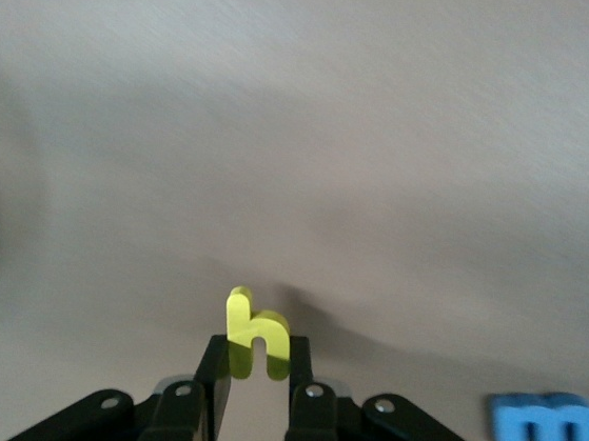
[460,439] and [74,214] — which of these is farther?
[74,214]

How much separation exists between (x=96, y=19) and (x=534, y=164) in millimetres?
185

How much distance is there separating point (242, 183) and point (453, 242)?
0.289 feet

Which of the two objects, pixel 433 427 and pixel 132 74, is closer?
pixel 433 427

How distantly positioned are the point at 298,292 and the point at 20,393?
0.572 feet

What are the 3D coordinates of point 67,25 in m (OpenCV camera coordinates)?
(-0.099, -0.085, 0.173)

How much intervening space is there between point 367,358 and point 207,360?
72 mm

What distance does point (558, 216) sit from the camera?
15.1 centimetres

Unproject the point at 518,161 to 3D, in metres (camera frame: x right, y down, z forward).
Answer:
(0.082, -0.022, 0.150)

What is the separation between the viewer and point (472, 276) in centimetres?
16.2

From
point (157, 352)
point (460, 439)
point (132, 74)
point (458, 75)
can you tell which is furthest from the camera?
point (157, 352)

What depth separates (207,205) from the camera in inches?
7.00

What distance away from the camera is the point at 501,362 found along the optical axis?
0.167 metres

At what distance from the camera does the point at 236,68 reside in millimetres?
163

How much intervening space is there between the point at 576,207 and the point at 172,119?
6.35 inches

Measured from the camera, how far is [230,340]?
0.153m

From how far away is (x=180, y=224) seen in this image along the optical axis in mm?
182

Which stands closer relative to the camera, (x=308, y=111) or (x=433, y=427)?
(x=433, y=427)

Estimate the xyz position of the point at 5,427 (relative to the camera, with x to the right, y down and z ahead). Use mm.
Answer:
(-167, 120, 231)

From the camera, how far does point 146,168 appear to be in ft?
0.589

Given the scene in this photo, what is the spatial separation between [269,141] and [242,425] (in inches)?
5.40

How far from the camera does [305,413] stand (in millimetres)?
110

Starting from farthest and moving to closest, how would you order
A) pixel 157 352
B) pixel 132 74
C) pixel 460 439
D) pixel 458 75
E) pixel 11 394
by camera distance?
pixel 11 394
pixel 157 352
pixel 132 74
pixel 458 75
pixel 460 439
